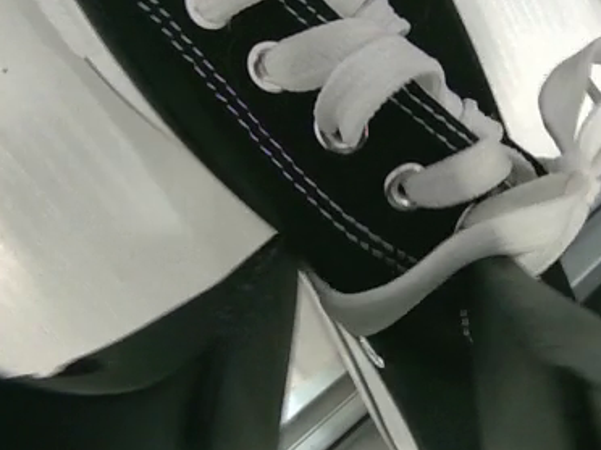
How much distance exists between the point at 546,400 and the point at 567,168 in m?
0.054

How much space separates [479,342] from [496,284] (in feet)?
0.066

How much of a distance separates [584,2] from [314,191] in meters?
0.146

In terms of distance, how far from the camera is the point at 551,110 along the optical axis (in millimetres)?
120

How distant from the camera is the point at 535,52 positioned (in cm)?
20.0

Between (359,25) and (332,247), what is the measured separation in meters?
0.043

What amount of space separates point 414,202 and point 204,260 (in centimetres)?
7.9

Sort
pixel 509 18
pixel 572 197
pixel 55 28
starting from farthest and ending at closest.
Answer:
1. pixel 509 18
2. pixel 55 28
3. pixel 572 197

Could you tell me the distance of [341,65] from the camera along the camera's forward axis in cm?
10.4

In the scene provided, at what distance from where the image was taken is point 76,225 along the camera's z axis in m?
0.162

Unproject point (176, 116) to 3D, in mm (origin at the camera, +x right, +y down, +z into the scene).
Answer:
(-25, -22, 132)

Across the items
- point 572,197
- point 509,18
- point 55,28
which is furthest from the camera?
point 509,18

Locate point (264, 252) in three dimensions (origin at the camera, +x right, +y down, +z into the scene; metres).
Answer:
(-0.007, 0.005, 0.130)

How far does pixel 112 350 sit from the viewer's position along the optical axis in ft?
0.285

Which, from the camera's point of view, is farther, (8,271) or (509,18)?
(509,18)

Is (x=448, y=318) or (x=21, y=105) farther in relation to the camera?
(x=21, y=105)

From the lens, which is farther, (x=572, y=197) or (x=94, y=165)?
(x=94, y=165)

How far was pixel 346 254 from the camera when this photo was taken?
12.2 cm

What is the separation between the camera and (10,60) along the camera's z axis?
0.150 meters

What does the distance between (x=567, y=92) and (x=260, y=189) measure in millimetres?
65

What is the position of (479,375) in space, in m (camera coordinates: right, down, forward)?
(0.036, 0.030, 0.126)

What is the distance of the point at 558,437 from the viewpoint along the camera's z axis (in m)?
0.069

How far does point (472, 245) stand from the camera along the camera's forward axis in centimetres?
10.9
